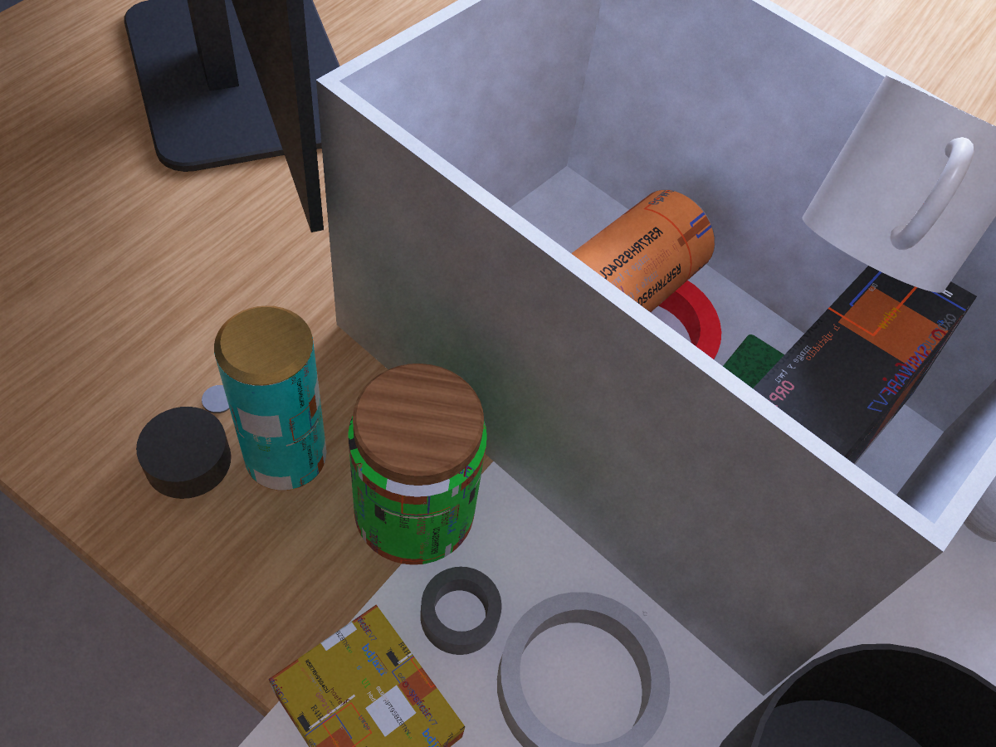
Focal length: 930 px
the can at [273, 395] depth estimate (m) = 0.505
the coin at [215, 399] depth (from camera) (m) = 0.633
the cylinder at [183, 452] camera depth (m) = 0.585
